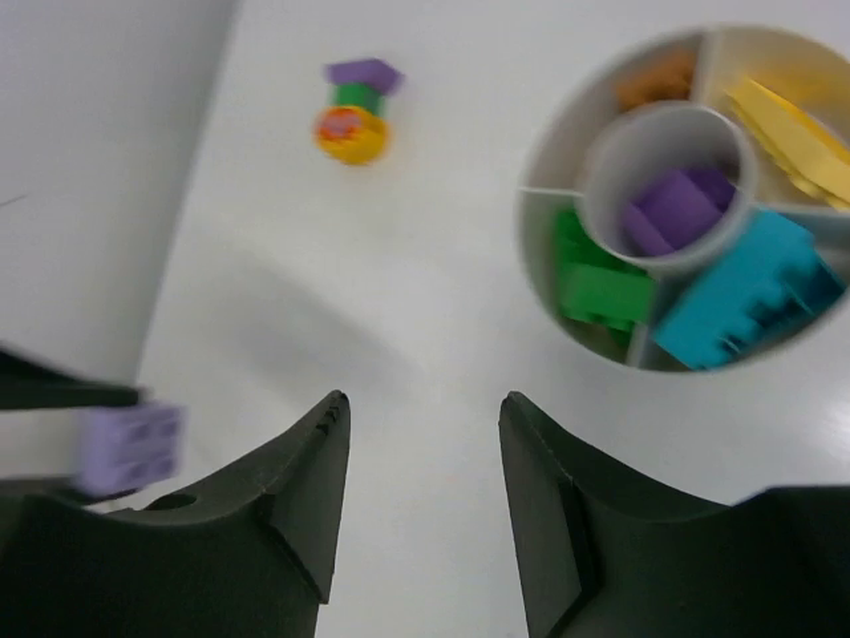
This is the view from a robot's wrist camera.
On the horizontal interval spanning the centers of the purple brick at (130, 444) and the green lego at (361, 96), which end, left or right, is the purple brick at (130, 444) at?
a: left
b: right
a: left
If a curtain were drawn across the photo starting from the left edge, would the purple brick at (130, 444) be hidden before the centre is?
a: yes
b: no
a: yes
